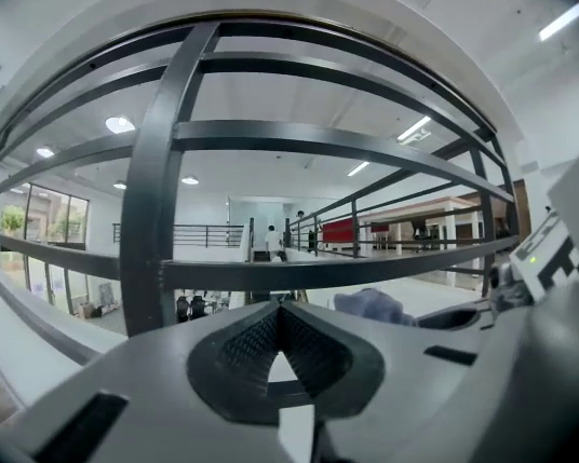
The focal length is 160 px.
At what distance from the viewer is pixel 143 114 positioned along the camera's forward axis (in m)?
2.620

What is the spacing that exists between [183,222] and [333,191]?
6.461 meters

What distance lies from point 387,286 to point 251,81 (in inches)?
165.87

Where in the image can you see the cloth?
[373, 305]

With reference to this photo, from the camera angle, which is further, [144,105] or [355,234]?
[144,105]

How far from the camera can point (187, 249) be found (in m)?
5.599

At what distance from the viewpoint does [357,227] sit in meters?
1.901

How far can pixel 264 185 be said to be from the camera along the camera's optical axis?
6.373 metres

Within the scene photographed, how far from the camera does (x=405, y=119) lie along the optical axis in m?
3.208

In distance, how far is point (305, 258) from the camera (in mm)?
3926

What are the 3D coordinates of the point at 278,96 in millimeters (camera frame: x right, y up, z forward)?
(-223, 3113, 3064)

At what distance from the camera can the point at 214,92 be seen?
2.713 m

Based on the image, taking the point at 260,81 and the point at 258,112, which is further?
the point at 258,112

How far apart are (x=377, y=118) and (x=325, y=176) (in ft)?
11.547

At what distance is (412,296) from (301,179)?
6.204 m

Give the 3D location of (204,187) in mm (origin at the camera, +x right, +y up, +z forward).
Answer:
(-3407, 1769, 5916)

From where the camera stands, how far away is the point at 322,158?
5749 millimetres

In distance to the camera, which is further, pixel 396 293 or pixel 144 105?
pixel 144 105
